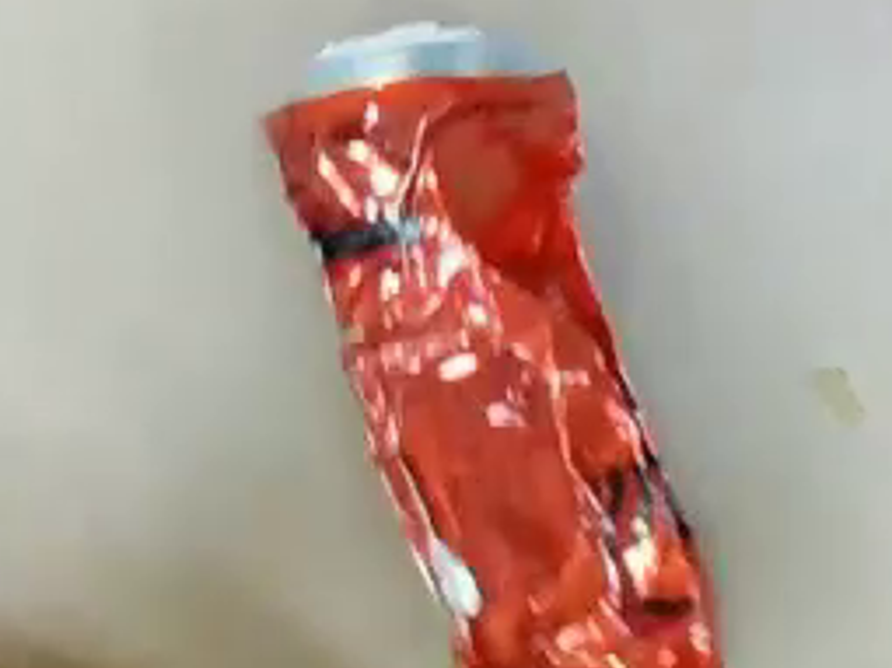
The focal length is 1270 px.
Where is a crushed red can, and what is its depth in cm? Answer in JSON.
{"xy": [428, 162], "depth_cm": 19.2}
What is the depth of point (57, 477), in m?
0.25
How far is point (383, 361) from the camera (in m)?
0.20
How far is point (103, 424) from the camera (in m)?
0.24
